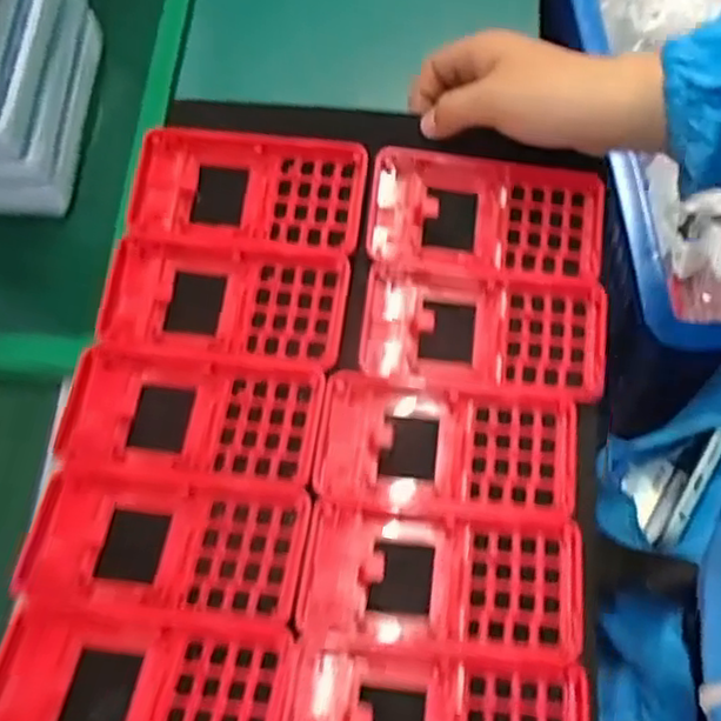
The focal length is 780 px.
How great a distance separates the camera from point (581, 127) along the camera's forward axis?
15.35 inches

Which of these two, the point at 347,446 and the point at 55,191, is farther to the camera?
the point at 55,191

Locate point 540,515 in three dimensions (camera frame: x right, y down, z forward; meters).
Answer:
(0.085, 0.073, 0.359)

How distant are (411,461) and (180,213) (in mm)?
182

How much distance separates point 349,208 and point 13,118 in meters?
0.246

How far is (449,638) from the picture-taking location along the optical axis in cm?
33.8

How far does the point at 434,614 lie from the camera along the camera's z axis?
0.346 meters

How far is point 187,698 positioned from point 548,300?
0.252 m

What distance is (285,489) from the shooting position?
37.3 centimetres

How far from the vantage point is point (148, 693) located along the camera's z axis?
0.340m

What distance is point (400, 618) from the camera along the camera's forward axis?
34.7cm

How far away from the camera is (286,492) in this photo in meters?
0.372

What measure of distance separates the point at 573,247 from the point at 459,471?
13.8cm

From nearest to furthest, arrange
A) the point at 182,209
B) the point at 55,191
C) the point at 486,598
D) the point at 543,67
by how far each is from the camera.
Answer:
1. the point at 486,598
2. the point at 543,67
3. the point at 182,209
4. the point at 55,191

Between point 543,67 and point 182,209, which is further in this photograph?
point 182,209

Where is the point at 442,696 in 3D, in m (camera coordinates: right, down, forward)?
(0.035, 0.142, 0.327)

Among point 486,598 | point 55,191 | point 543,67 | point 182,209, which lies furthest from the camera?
point 55,191

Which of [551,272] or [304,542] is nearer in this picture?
[304,542]

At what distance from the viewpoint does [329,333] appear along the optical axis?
1.336 ft

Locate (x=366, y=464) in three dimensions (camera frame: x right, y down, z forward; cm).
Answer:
(0.4, 5.1, 38.4)

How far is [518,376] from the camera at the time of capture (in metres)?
0.393

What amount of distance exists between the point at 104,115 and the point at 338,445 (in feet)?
1.297

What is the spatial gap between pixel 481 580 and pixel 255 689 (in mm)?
107
